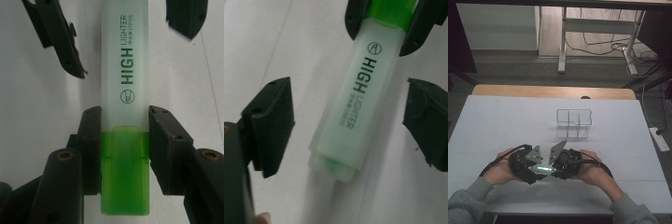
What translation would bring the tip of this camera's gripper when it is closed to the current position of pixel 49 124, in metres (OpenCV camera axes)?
(-0.049, 0.002, 0.027)

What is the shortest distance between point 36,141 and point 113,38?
89mm

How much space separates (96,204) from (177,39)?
0.135 m

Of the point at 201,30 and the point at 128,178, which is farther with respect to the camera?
the point at 201,30

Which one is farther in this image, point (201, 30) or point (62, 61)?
point (201, 30)

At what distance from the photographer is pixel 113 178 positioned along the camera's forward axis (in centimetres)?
8.0

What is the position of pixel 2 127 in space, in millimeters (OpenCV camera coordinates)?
(-75, 10, 136)

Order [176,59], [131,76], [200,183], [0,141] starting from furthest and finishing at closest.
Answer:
[176,59] > [0,141] > [131,76] > [200,183]

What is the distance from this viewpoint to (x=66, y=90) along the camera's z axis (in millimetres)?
145

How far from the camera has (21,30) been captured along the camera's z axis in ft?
0.488

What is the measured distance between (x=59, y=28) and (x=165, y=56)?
99 mm

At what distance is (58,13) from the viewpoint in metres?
0.078

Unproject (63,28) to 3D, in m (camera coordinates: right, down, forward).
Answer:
(-0.020, -0.034, 0.083)

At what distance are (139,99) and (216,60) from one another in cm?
11.1

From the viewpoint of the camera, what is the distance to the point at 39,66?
14.6cm

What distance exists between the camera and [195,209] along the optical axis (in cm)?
6.5

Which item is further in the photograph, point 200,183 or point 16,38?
point 16,38

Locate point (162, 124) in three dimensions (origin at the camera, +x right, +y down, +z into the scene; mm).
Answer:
(20, 5, 79)

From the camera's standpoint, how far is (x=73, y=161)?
0.212 feet

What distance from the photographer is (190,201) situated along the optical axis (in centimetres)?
6.9

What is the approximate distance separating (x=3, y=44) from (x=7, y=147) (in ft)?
0.247

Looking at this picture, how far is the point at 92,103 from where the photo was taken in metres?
0.146

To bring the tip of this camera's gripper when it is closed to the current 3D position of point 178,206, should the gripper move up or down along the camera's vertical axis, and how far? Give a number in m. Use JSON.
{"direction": "down", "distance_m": 0.058}

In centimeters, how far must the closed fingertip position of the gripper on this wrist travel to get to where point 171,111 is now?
5.4

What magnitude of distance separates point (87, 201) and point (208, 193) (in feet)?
0.292

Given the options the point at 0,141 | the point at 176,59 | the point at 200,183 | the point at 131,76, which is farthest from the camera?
the point at 176,59

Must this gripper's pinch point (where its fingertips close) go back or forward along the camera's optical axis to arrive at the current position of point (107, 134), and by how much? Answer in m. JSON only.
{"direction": "back", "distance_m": 0.030}
